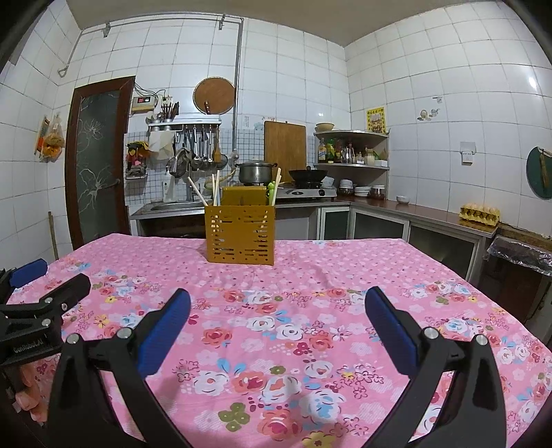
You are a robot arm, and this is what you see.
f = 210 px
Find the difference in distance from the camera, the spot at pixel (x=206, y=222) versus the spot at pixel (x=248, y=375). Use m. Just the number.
0.27
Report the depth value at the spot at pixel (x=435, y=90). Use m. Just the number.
1.13
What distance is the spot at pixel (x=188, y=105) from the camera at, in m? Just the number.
1.44
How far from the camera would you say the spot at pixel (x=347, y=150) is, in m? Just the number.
1.80
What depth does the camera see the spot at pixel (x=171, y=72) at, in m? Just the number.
1.29
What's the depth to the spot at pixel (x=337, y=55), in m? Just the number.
1.90
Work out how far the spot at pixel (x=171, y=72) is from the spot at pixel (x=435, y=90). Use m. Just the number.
2.25
